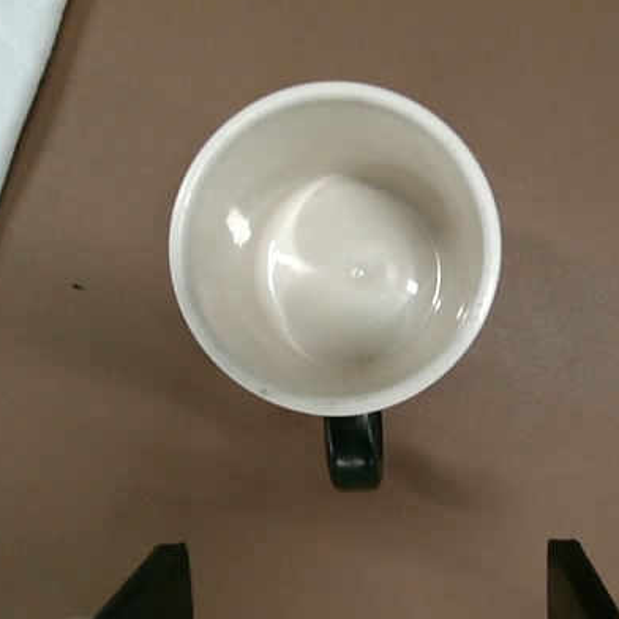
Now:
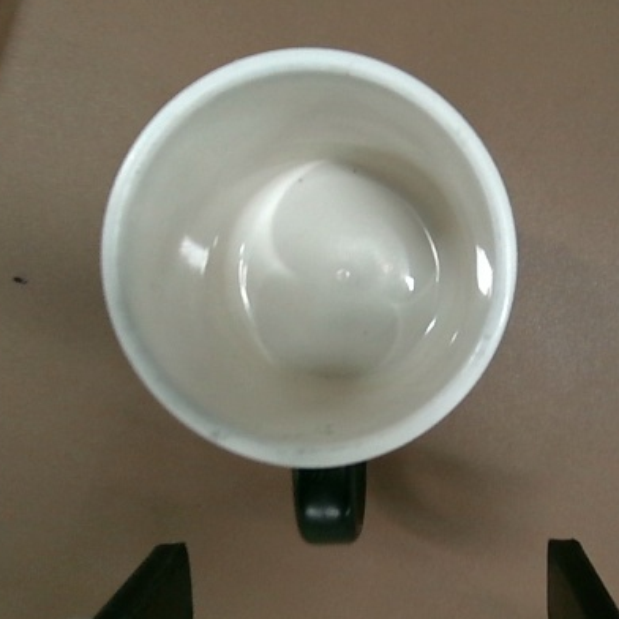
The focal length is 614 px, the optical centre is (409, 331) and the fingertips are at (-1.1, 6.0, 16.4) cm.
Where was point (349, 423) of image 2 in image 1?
[368, 385]
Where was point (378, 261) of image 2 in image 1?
[387, 260]
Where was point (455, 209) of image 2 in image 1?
[452, 214]
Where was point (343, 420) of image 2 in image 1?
[362, 383]
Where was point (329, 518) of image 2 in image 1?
[356, 466]
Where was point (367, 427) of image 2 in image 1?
[382, 385]
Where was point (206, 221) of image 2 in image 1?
[243, 226]
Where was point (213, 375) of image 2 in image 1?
[255, 351]
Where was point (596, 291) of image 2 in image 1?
[577, 278]
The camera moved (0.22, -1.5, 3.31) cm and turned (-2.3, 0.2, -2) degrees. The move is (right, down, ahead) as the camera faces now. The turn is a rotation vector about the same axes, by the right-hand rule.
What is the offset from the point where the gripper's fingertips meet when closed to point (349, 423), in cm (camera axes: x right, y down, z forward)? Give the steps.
In image 1: (368, 385)
Lens distortion: small
Corrected for the turn = (368, 385) rotated by (2.3, -0.2, 2) degrees = (365, 359)
Disparity in y = 359 − 423 = -64 px
Pixels from centre = 359 − 331 = 28 px
Depth = (focal length × move down − pixels from centre × move ahead) ÷ disparity = (614 × (-1.5) − 28 × 3.31) ÷ (-64) = (-921 − 92.68) ÷ (-64) = -1013.68 ÷ (-64) = 15.8 cm
Right of the camera = (x − centre x) × depth ÷ focal length = (349 − 409) × 15.8 ÷ 614 = -1.5 cm
Down from the camera = (y − centre y) × depth ÷ focal length = (423 − 331) × 15.8 ÷ 614 = 2.4 cm
Offset = (right, down, depth) − fingertips = (-1.5, 2.4, 15.8) − (-1.1, 6.0, 16.4) = (-0.4, -3.6, -0.6) cm
Between the fingers? no
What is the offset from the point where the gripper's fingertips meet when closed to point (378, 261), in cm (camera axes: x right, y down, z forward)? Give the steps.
In image 1: (387, 260)
Lens distortion: small
Corrected for the turn = (387, 260) rotated by (2.3, -0.2, 2) degrees = (388, 234)
Disparity in y = 234 − 261 = -27 px
Pixels from centre = 234 − 331 = -97 px
Depth = (focal length × move down − pixels from centre × move ahead) ÷ disparity = (614 × (-1.5) − (-97) × 3.31) ÷ (-27) = (-921 − (-321.07)) ÷ (-27) = -599.93 ÷ (-27) = 22.2 cm
Right of the camera = (x − centre x) × depth ÷ focal length = (378 − 409) × 22.2 ÷ 614 = -1.1 cm
Down from the camera = (y − centre y) × depth ÷ focal length = (261 − 331) × 22.2 ÷ 614 = -2.5 cm
Offset = (right, down, depth) − fingertips = (-1.1, -2.5, 22.2) − (-1.1, 6.0, 16.4) = (0.0, -8.5, 5.8) cm
Between the fingers? no
